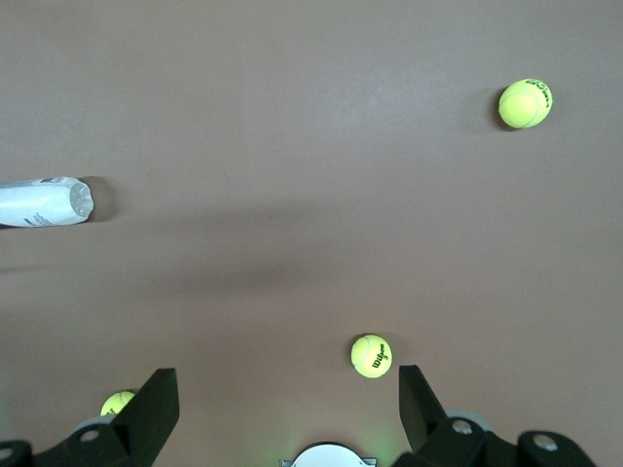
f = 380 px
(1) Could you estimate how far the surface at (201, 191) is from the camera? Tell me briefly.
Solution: Somewhere near 0.615 metres.
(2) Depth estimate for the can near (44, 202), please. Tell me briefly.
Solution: Approximately 0.551 metres.
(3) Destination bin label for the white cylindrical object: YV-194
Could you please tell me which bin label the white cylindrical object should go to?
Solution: The white cylindrical object should go to the bin labelled YV-194.
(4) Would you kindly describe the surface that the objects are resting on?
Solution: They are resting on a smooth, plain grey-brown surface.
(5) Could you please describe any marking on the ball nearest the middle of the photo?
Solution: It has dark lettering printed on its yellow-green surface.
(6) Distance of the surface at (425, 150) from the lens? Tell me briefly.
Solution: It's about 0.584 metres away.
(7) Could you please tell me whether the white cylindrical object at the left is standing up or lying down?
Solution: Lying on its side
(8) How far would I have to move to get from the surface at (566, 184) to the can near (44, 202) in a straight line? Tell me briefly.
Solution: Somewhere around 0.795 metres.
